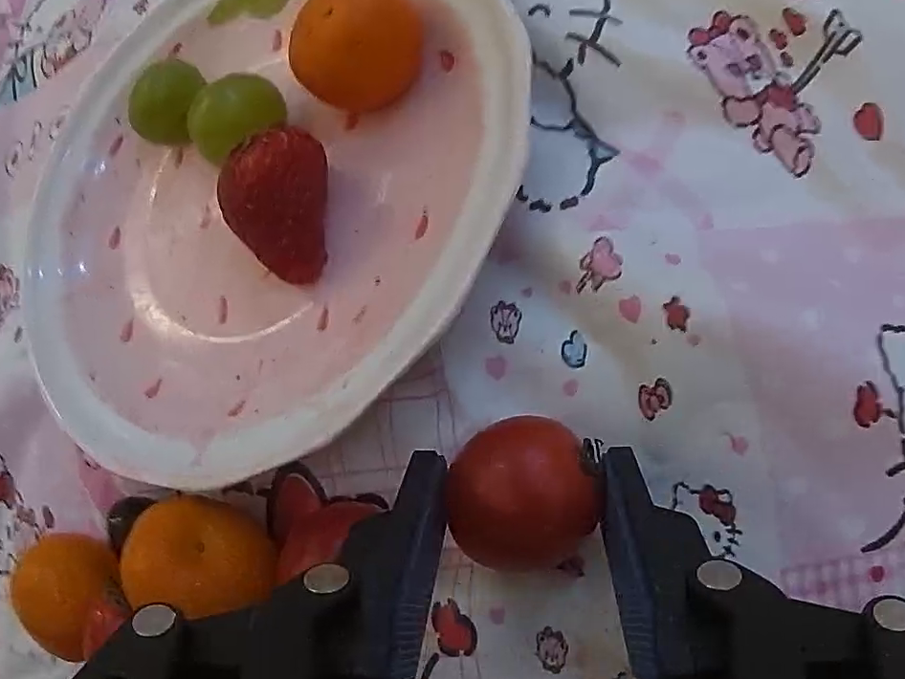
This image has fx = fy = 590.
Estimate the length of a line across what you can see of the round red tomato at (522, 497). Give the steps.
Real span ≈ 3.1 cm
Edge pixels: (506, 418), (537, 570)
Span in pixels = √((537 - 506)² + (570 - 418)²) = 155 px
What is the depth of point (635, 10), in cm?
15.1
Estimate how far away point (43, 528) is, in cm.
15.4
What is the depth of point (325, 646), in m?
0.065
